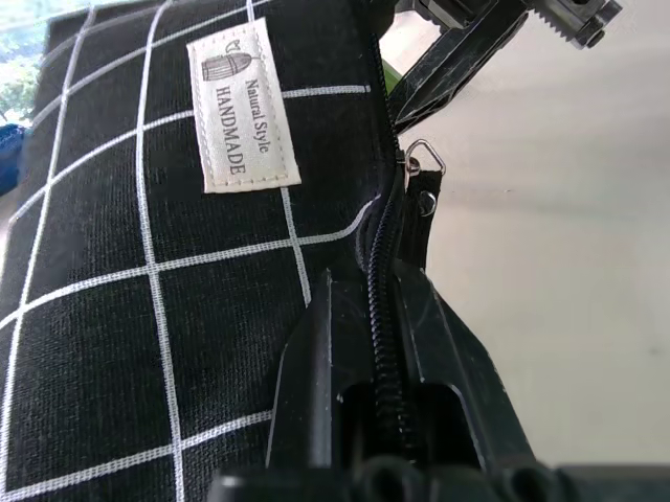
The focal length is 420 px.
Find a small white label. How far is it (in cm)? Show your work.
Position in the image: (247, 156)
Opposite edges: (195, 118), (282, 100)
Apparent size = √((282 − 195)² + (118 − 100)²) = 89 px
Physical size ≈ 2.5 cm
Distance = focal length × physical size / apparent size = 420 × 2.5 / 89 = 11.8 cm
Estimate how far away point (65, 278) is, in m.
0.099
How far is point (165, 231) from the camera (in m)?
0.104
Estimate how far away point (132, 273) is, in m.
0.094
